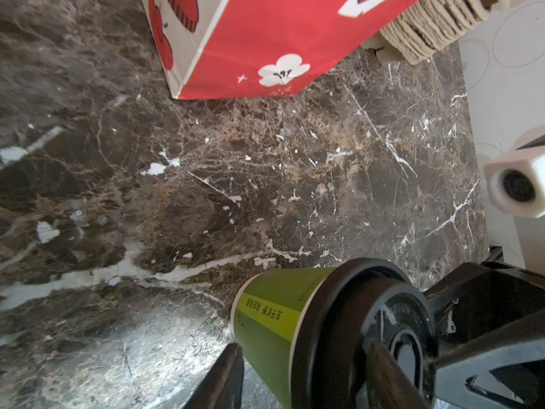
[request] Tell the distance of the fingers tips to the green-sided paper cup at pixel column 272, row 301. Tell me briefly.
[reply] Close to 4.9 centimeters.
